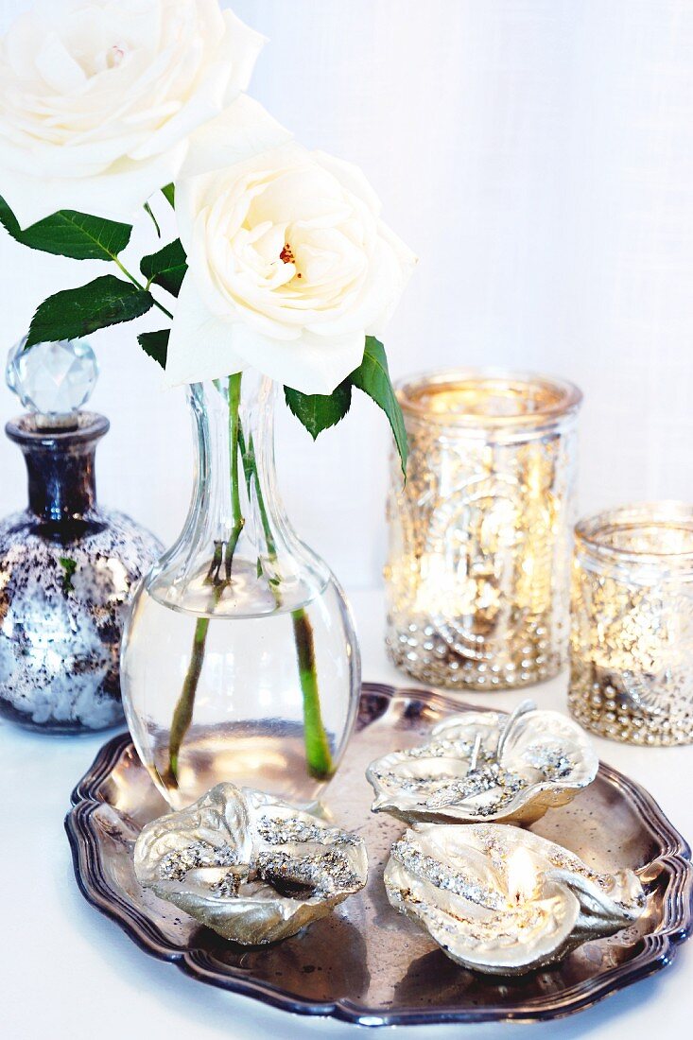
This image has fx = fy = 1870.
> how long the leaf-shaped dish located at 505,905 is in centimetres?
11.2
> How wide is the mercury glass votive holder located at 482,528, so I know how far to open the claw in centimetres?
10.8
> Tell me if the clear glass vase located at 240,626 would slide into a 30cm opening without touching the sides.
Yes.
